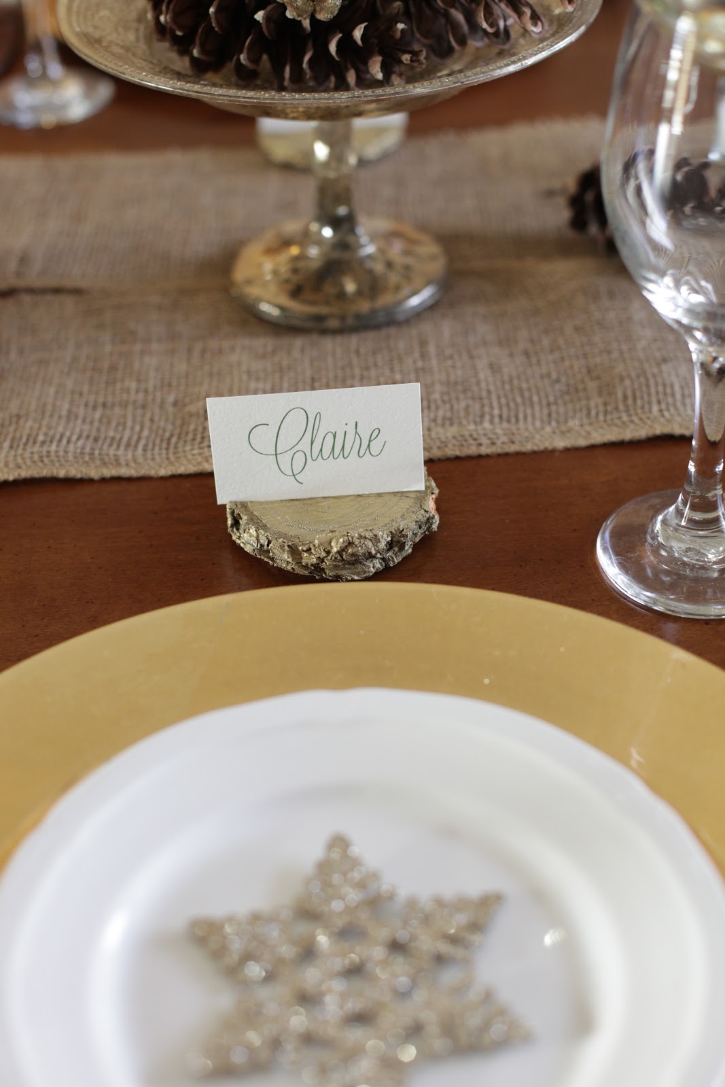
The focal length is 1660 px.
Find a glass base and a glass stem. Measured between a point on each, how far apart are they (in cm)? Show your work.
Glass base: at (338, 278), depth ≈ 78.9 cm
Glass stem: at (336, 193), depth ≈ 79.0 cm
Offset in the image plane ≈ 4.1 cm
Depth offset = 79.0 - 78.9 = 0.1 cm
Total distance = sqrt(offset in the image plane^2 + depth offset^2) = sqrt(4.1^2 + 0.1^2) = 4.1 cm
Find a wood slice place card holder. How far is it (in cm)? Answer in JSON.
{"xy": [324, 478], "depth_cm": 64.8}
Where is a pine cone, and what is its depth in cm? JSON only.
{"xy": [590, 209], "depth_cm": 83.4}
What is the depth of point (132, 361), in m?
0.767
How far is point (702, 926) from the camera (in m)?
0.503
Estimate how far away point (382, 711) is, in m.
0.547
